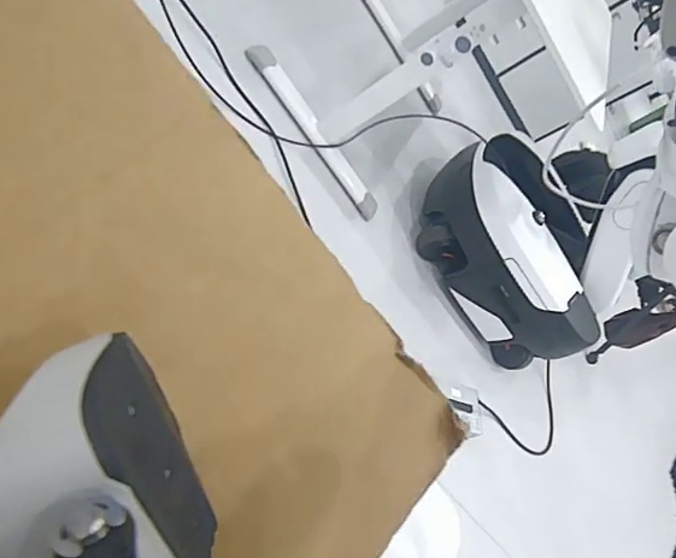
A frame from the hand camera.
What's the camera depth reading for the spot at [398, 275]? Roughly 163 cm.
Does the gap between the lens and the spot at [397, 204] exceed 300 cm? No.
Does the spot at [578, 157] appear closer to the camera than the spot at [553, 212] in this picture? No.
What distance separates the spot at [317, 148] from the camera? Roughly 155 cm.
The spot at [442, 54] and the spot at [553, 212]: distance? Roughly 80 cm.
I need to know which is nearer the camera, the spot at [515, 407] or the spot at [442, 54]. The spot at [442, 54].
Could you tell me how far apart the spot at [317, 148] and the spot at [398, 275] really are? Roughly 40 cm.
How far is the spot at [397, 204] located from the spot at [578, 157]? Roughly 83 cm.
